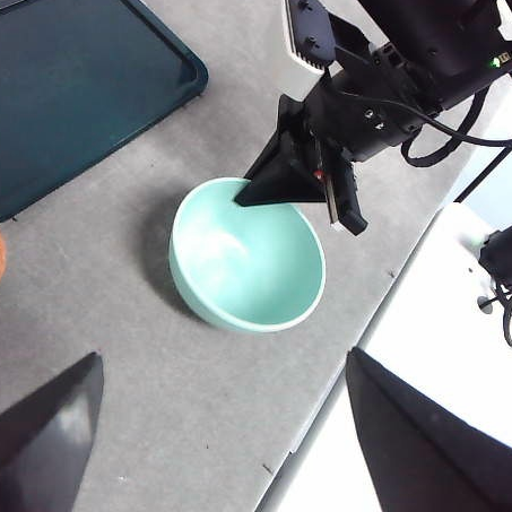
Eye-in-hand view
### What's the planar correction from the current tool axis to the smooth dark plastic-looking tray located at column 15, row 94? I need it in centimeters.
16.7 cm to the left / 3.8 cm up

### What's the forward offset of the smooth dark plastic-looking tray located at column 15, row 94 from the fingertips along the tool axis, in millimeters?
314 mm

